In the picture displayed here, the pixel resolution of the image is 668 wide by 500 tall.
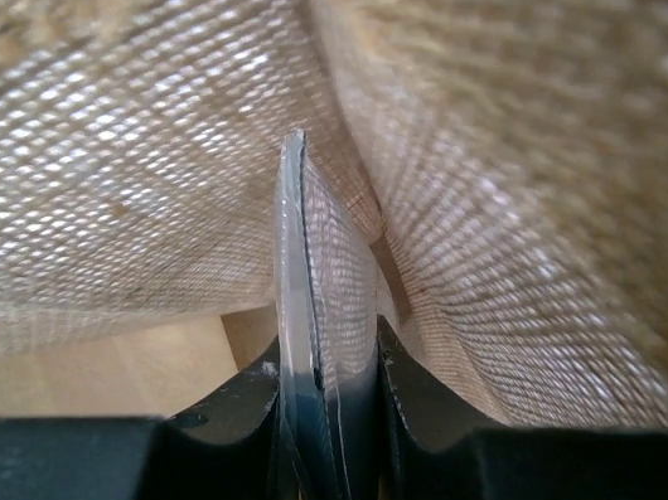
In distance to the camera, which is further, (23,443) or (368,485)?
(368,485)

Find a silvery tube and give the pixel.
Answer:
(291, 270)

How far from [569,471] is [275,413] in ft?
0.19

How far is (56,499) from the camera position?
3.1 centimetres

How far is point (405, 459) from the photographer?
0.07 m

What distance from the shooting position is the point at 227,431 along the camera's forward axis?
0.07 meters

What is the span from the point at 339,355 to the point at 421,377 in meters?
0.02

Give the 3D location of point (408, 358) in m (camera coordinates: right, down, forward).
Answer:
(0.017, 0.024, 0.110)

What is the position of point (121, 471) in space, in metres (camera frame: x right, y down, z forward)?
(-0.015, 0.015, 0.034)

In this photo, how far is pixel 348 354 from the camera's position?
9.2 cm

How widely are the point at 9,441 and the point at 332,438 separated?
0.06m

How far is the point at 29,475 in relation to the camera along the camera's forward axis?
0.03m

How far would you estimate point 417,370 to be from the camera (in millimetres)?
102

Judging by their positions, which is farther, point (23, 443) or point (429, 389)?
point (429, 389)

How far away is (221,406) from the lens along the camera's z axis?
0.08m

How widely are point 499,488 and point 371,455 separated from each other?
0.217ft

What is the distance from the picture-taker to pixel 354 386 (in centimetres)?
9.3
